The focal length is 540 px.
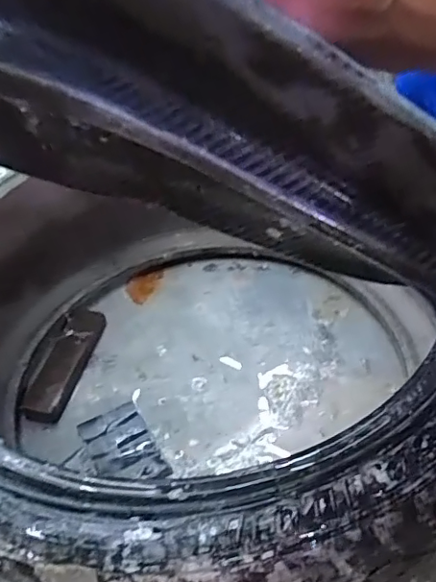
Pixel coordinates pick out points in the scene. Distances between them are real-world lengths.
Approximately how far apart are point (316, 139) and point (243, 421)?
44.3 centimetres

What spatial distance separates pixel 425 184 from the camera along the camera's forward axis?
0.230 metres

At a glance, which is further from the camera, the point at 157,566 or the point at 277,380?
the point at 277,380

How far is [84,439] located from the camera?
24.19 inches

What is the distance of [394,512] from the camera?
0.302 metres

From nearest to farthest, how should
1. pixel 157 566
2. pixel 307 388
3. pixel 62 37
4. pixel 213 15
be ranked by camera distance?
pixel 213 15 → pixel 62 37 → pixel 157 566 → pixel 307 388

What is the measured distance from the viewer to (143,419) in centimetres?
62.8

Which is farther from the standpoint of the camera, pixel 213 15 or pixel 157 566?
pixel 157 566

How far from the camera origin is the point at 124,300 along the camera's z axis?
2.543 feet

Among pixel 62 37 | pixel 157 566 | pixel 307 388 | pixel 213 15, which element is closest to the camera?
pixel 213 15

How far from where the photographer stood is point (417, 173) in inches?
8.90

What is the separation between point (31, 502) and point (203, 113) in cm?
23.8

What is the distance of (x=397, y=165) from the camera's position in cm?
22.7

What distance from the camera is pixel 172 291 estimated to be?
782 millimetres

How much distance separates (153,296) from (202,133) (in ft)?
1.802

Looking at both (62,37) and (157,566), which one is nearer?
(62,37)

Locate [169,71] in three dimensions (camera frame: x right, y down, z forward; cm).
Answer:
(-1.7, -8.1, 22.5)

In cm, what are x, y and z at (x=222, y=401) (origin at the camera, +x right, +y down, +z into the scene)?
(0.6, 13.6, 64.0)

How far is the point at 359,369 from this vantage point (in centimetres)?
65.4

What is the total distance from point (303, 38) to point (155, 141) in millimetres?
69

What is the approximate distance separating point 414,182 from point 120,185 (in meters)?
0.142

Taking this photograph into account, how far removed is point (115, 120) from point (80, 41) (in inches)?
1.22

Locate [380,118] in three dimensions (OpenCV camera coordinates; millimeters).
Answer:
(61, -62, 209)
